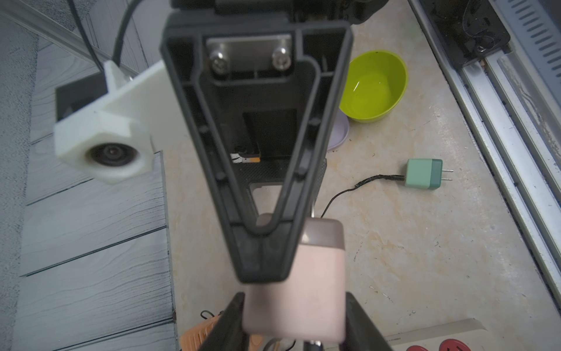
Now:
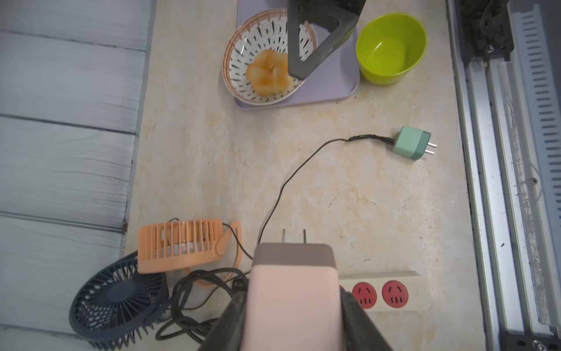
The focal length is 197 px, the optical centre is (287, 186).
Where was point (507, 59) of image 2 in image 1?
[507, 50]
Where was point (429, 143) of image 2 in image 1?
[444, 169]
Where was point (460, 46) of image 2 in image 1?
[446, 54]
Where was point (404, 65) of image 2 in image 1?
[391, 97]
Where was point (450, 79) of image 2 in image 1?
[445, 92]
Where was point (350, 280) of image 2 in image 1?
[400, 345]
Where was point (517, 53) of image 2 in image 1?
[516, 40]
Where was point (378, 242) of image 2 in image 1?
[419, 291]
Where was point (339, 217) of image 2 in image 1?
[369, 270]
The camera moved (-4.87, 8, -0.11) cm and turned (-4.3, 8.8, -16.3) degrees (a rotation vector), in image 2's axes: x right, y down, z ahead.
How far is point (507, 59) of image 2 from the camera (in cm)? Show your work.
In image 1: (507, 50)
Lens distortion: small, but non-square pixels can throw off triangulation
Depth ≈ 33.1 cm
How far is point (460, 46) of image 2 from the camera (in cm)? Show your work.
In image 1: (446, 54)
Lens distortion: small, but non-square pixels can throw off triangulation
Depth ≈ 34.9 cm
